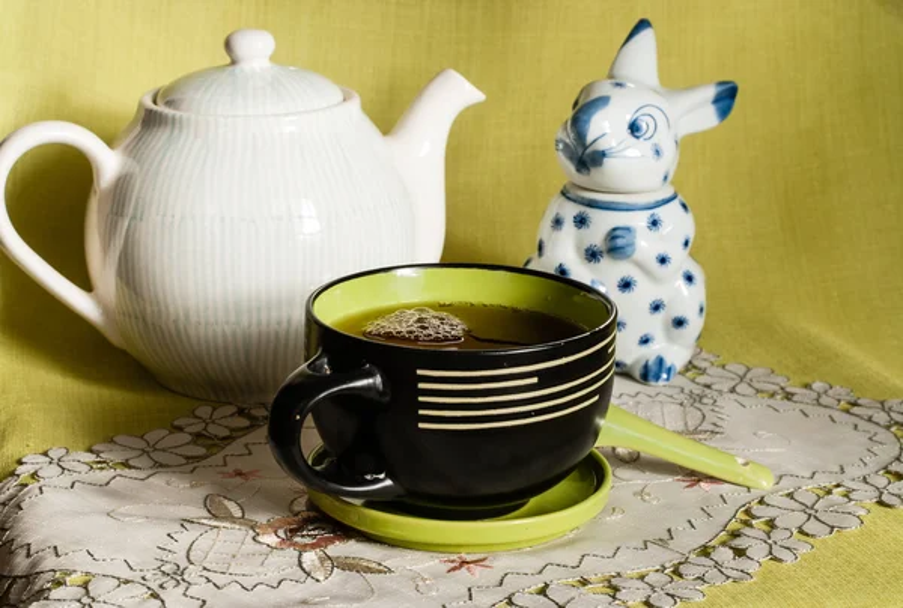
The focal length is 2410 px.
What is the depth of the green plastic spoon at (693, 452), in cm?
98.8
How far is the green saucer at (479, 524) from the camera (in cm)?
92.4
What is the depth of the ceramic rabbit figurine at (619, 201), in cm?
110.3
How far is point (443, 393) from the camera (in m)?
0.902
